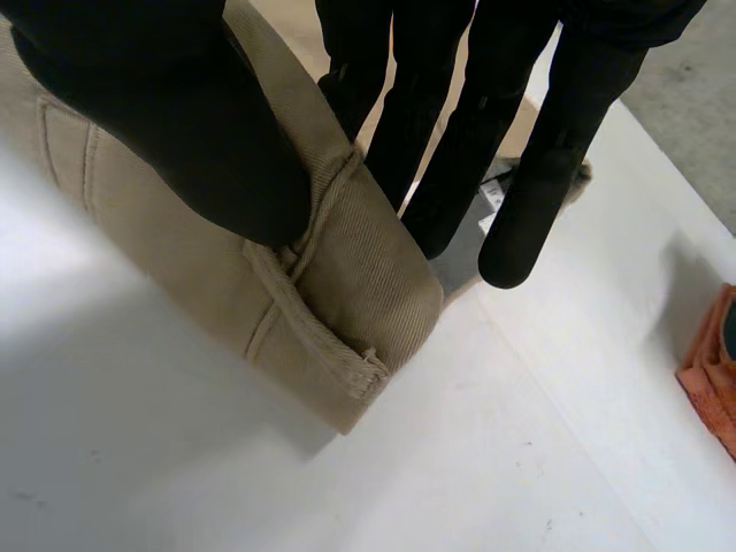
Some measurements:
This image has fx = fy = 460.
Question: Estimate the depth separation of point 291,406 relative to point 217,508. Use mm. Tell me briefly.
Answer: by 27 millimetres

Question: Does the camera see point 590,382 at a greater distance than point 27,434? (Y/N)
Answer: Y

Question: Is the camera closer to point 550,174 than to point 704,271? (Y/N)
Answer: Y

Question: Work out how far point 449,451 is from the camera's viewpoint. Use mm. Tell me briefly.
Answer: It's roughly 189 millimetres from the lens.

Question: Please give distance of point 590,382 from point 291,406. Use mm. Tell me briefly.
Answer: About 190 millimetres apart.

